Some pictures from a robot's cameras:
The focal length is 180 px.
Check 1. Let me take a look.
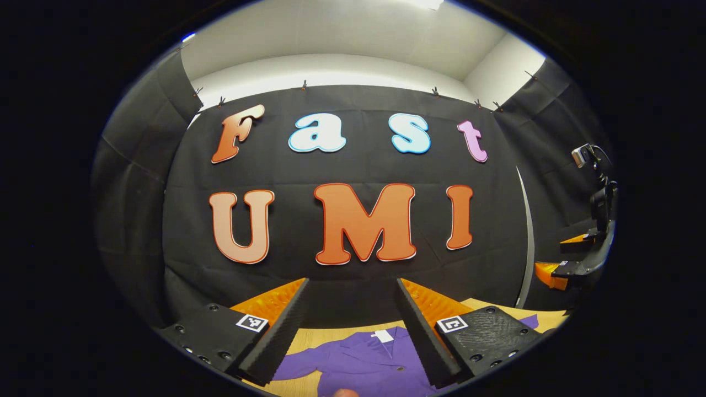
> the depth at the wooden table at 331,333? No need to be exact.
55 centimeters
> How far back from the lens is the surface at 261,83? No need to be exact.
85 centimeters
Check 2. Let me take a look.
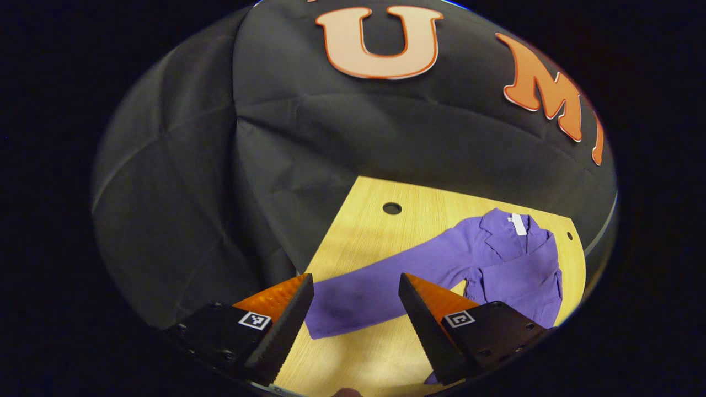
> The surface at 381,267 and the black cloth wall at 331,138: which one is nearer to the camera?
the surface at 381,267
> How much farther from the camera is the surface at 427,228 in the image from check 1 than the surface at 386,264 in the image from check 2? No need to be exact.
33 centimeters
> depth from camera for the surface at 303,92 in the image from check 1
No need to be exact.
75 centimeters
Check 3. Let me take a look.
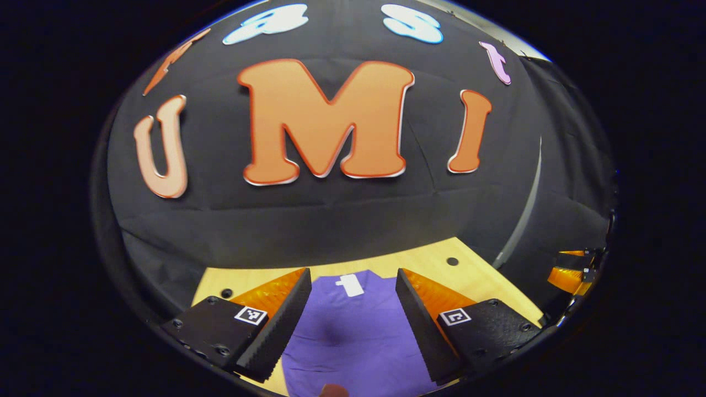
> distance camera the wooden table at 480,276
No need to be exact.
52 centimeters
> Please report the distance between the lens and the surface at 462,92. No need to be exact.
34 centimeters
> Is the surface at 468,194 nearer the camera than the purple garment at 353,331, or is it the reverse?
the purple garment at 353,331
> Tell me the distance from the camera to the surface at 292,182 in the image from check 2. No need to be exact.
66 centimeters
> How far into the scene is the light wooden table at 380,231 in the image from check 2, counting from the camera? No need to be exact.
40 centimeters
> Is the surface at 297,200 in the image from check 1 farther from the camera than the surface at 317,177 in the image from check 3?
yes
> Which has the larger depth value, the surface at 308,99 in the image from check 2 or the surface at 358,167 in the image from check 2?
the surface at 358,167 in the image from check 2
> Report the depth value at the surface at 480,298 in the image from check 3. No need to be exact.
41 centimeters
